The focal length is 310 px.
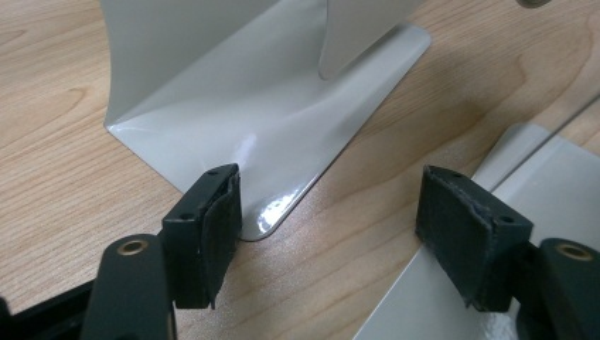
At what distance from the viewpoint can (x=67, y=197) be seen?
11.3 centimetres

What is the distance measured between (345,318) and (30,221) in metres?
0.11

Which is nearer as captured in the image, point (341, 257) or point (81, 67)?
point (341, 257)

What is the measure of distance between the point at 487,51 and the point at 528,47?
21mm

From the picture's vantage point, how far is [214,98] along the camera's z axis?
5.35 inches

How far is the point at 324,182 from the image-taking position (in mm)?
114

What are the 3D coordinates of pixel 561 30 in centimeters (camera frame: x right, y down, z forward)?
(13.4, -7.1, 15.6)

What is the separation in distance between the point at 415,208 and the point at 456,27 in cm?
11.0

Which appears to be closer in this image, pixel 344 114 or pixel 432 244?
pixel 432 244

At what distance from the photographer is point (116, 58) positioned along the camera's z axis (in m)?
0.12

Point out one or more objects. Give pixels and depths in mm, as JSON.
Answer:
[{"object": "glossy base plate", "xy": [283, 128], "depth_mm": 127}]

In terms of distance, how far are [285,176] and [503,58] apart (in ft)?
0.40

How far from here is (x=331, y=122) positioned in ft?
0.42

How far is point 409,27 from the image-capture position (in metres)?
0.16

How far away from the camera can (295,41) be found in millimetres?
154

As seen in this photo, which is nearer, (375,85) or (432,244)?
(432,244)

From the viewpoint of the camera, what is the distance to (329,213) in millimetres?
108

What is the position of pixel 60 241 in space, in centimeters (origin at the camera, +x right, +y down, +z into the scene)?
(-8.2, 2.5, 10.4)
